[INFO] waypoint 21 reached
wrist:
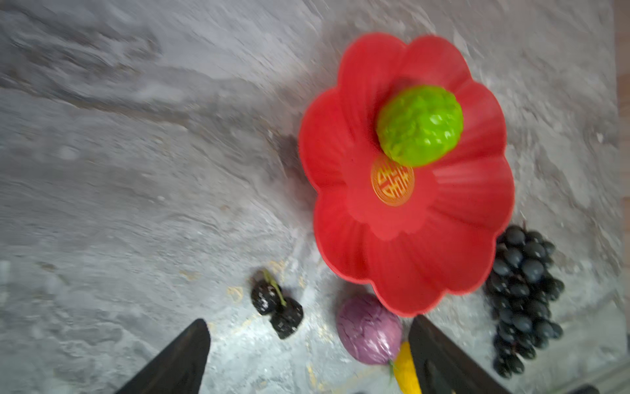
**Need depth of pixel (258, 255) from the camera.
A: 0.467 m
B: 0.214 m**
B

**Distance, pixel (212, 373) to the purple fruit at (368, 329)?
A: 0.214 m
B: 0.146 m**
B

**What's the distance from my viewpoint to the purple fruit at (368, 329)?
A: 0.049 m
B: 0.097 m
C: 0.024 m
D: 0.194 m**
D

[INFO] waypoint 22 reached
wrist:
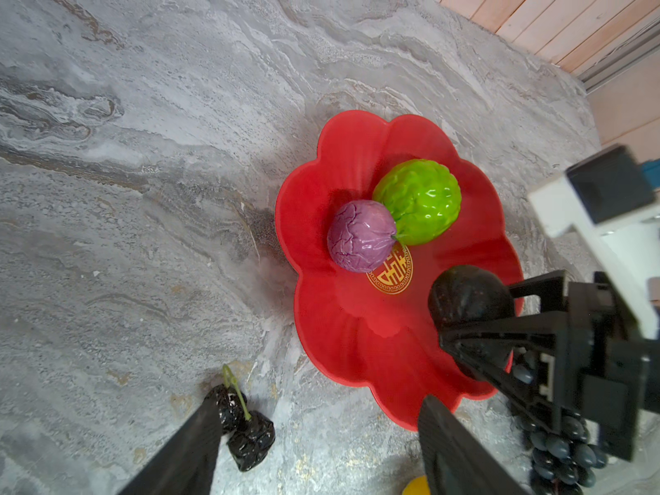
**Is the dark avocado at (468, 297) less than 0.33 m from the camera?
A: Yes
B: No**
A

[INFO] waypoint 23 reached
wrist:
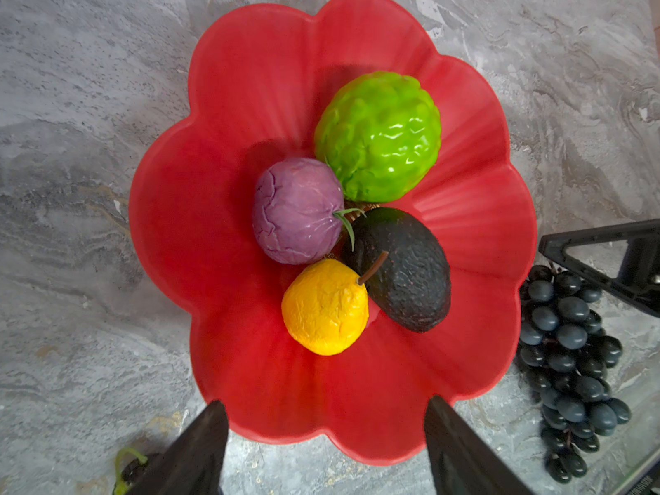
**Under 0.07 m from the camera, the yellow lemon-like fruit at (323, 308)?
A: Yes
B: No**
B

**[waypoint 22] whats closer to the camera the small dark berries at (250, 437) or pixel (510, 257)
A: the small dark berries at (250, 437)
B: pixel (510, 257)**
A

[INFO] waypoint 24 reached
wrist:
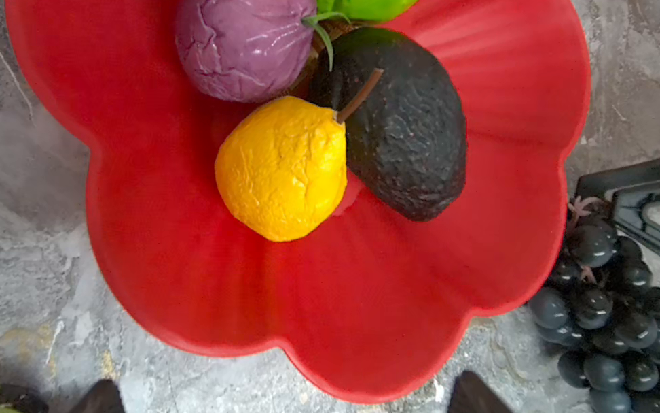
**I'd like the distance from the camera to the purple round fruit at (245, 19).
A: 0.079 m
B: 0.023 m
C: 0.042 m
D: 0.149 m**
D

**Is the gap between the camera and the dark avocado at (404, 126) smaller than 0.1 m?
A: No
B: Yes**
A

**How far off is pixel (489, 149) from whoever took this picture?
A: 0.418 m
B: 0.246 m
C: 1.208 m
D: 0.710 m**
B

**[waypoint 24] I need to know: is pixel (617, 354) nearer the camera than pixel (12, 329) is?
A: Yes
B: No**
B

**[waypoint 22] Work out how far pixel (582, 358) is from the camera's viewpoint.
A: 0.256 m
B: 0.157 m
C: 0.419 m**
B

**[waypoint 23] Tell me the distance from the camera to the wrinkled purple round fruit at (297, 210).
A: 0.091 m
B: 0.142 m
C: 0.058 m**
B

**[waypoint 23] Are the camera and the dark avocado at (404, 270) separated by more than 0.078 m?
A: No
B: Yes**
B

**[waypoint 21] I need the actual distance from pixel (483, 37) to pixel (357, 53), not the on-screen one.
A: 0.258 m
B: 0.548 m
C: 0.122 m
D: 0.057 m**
A

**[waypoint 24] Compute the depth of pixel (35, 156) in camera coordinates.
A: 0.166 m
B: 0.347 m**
A

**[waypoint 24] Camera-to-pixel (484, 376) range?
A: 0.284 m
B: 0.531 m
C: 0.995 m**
A

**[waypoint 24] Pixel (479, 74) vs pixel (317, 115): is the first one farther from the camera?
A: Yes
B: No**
A

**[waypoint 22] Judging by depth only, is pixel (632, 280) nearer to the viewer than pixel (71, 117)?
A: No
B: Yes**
B

